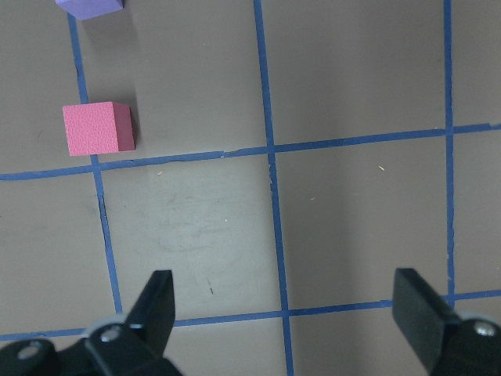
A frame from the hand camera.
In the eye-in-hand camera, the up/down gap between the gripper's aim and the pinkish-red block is five centimetres up.
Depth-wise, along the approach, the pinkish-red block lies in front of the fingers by twenty-eight centimetres.
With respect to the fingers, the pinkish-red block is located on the left.
